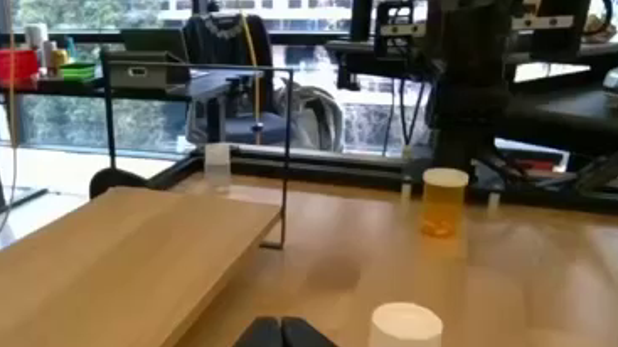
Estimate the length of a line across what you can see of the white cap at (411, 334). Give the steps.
Actual size: about 3.7 cm
Endpoints: (371, 334), (440, 334)
Apparent size = 440 - 371 = 69 px
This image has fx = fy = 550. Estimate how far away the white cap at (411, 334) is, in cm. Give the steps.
Depth = focal length * actual size / apparent size = 550 * 3.7 / 69 = 29.5 cm
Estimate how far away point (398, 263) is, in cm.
53.2
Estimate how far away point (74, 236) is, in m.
0.503
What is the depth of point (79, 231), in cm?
51.5
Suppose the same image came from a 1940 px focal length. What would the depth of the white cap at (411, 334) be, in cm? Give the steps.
Depth = focal length * actual size / apparent size = 1940 * 3.7 / 69 = 104.0 cm
